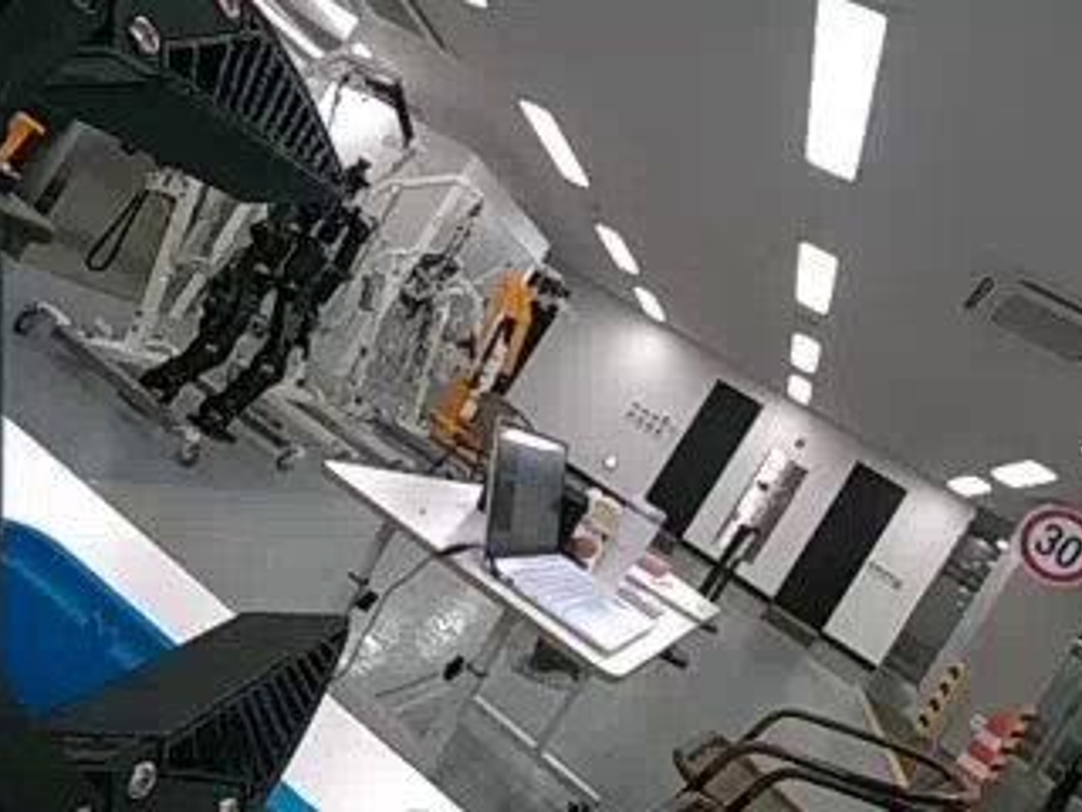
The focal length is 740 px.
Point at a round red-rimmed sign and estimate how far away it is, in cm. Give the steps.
Location: (1060, 536)
Edges: (1061, 509), (1061, 583)
Apparent size = 583 - 509 = 74 px
Actual size ≈ 43.2 cm
Depth = focal length * actual size / apparent size = 740 * 43.2 / 74 = 432.0 cm
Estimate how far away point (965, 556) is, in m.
7.957
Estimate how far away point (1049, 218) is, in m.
3.145
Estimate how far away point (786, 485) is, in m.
7.877
